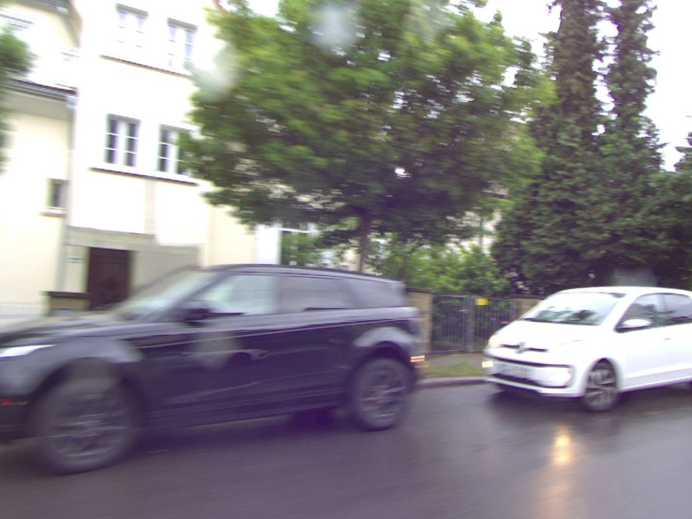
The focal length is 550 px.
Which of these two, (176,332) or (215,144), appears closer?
(176,332)

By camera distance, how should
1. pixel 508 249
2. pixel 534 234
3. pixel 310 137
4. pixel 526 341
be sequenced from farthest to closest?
pixel 508 249
pixel 534 234
pixel 310 137
pixel 526 341

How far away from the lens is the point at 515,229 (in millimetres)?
16696

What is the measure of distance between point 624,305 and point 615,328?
99cm

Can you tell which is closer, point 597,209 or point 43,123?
point 43,123

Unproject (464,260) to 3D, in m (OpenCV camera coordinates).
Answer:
(3.72, 0.04, 17.02)

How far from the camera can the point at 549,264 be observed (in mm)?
15424

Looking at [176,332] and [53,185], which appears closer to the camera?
[176,332]

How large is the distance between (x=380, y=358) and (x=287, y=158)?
3151 mm

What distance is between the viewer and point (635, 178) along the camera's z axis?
48.9 ft

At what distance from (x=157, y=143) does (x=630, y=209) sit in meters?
12.2

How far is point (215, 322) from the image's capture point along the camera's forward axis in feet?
15.9

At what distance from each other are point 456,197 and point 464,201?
0.45 feet

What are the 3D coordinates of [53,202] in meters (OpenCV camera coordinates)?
(-7.29, -1.37, 14.13)

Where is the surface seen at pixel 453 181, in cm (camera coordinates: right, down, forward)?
(165, -114, 839)

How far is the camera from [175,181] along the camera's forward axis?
1284cm

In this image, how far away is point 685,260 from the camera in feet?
55.6

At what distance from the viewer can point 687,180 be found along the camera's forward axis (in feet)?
44.9

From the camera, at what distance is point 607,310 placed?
6.70m

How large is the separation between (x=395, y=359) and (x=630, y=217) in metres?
10.8

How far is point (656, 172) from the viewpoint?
13.6 metres

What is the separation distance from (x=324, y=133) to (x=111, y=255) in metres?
6.84

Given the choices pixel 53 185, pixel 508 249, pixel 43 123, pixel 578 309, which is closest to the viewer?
pixel 578 309
